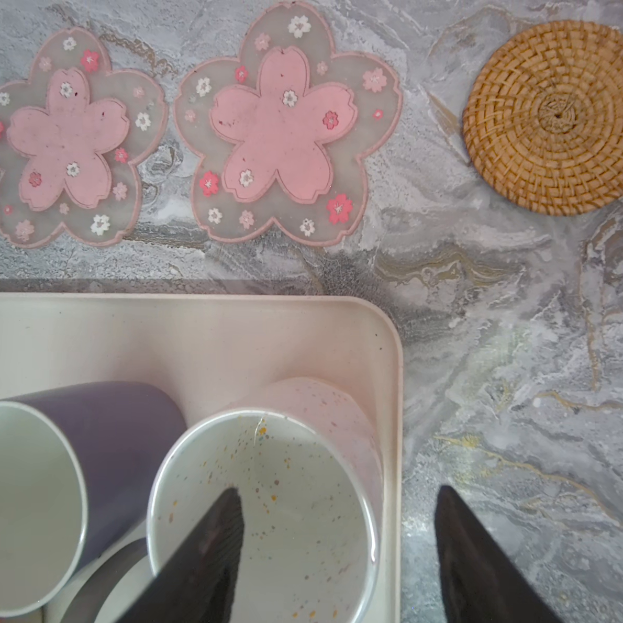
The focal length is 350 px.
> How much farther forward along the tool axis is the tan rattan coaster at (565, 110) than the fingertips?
16.9 cm.
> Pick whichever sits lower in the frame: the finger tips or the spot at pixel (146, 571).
The spot at pixel (146, 571).
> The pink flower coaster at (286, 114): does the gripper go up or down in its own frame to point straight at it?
Up.
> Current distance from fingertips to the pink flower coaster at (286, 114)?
22.1 cm.
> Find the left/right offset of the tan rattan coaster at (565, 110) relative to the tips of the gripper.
Right: 13.7 cm.
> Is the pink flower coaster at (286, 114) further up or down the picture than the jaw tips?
Up.
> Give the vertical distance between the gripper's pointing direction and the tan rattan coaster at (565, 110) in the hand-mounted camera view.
Up: 9.0 cm.
